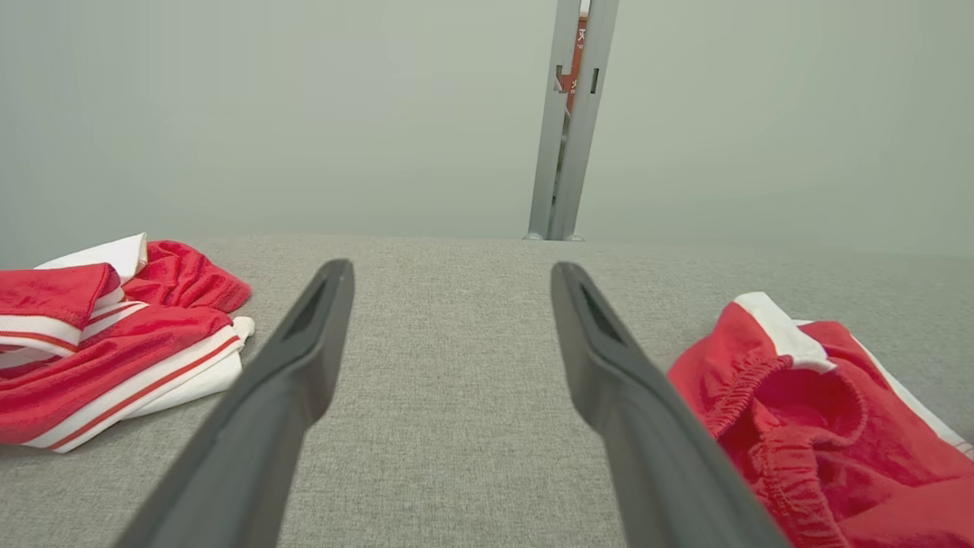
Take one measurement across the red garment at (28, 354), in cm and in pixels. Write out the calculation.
Actual size ~ 9.4 cm
Edges: (11, 271), (48, 447)
Size in pixels = sqrt((48 - 11)**2 + (447 - 271)**2) = 180 px
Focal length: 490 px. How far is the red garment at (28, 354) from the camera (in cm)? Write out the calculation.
Distance = focal length * actual size / size in pixels = 490 * 9.4 / 180 = 25.6 cm
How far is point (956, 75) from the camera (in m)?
0.677
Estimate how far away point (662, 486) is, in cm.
6.4
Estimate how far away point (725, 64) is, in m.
0.675
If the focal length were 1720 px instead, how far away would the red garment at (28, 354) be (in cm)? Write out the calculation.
Distance = focal length * actual size / size in pixels = 1720 * 9.4 / 180 = 89.8 cm
